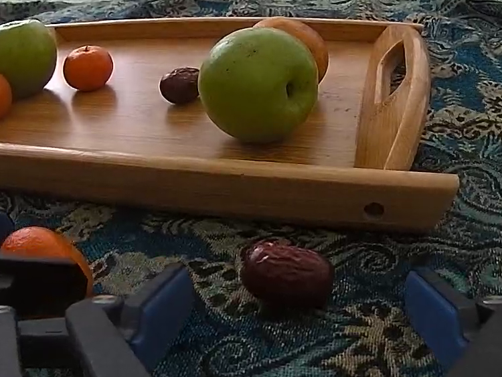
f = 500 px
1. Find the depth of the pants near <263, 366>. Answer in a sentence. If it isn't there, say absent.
absent
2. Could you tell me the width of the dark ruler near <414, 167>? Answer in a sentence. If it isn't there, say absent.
absent
